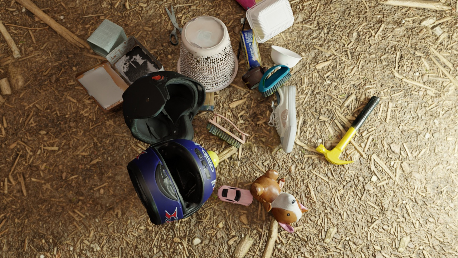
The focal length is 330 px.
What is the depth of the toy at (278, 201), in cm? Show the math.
Edge pixels: (258, 177), (298, 220)
Real size parallel to the image plane ≈ 19.3 cm
Size in pixels = √((298 − 258)² + (220 − 177)²) = 59 px
Distance = focal length × real size / size in pixels = 330 × 19.3 / 59 = 107.9 cm
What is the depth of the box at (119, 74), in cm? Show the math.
Edge pixels: (89, 96), (147, 50)
Real size parallel to the image plane ≈ 25.9 cm
Size in pixels = √((147 − 89)² + (96 − 50)²) = 74 px
Distance = focal length × real size / size in pixels = 330 × 25.9 / 74 = 115.5 cm
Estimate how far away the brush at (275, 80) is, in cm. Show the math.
Edge pixels: (260, 92), (287, 66)
Real size parallel to the image plane ≈ 13.0 cm
Size in pixels = √((287 − 260)² + (92 − 66)²) = 37 px
Distance = focal length × real size / size in pixels = 330 × 13.0 / 37 = 115.9 cm
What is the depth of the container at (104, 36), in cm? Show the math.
Edge pixels: (119, 25), (95, 52)
Real size parallel to the image plane ≈ 13.2 cm
Size in pixels = √((119 − 95)² + (52 − 25)²) = 36 px
Distance = focal length × real size / size in pixels = 330 × 13.2 / 36 = 121.0 cm
